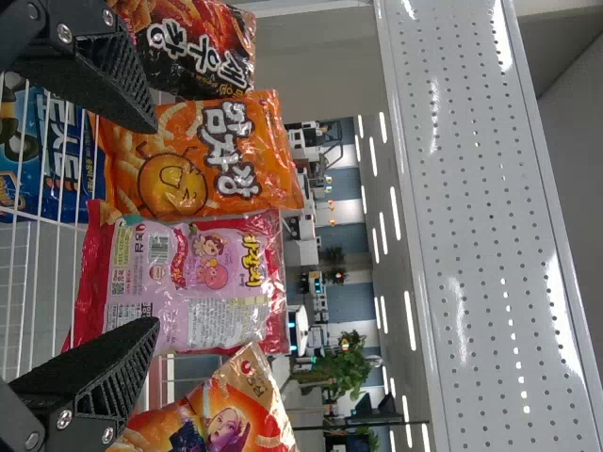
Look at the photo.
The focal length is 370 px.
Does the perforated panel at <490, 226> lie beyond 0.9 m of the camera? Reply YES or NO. NO.
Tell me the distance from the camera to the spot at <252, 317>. Approximately 0.416 m.
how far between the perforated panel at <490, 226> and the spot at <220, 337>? 0.341 m
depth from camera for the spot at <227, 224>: Roughly 0.444 m.
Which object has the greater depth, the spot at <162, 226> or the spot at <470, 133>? Probably the spot at <470, 133>.
